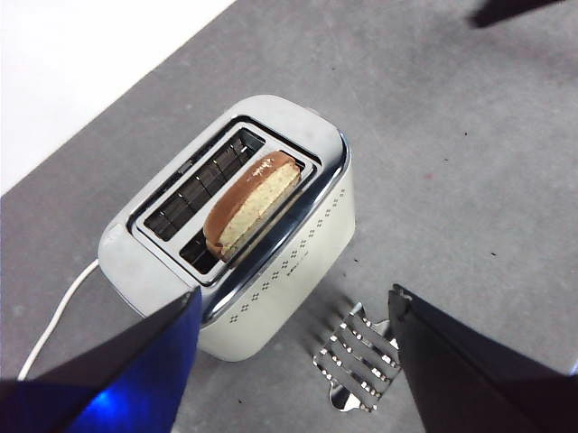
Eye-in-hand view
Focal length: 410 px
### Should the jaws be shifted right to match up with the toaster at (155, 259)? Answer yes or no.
no

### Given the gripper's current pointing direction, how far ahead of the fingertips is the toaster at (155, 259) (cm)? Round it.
approx. 22 cm

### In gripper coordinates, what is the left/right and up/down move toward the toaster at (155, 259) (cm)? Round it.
left 13 cm and down 9 cm

